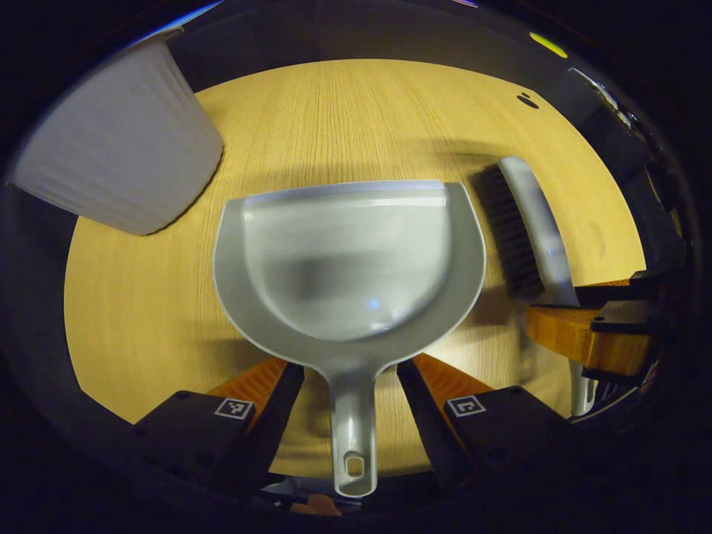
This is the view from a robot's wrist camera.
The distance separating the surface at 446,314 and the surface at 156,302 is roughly 9.7 in.
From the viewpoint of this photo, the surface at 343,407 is 3.8 in away.
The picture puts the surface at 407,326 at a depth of 5.8 in.
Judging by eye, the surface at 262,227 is 6.5 in from the camera.
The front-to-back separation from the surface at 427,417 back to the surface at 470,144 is 4.3 in.
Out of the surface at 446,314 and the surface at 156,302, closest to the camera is the surface at 446,314.
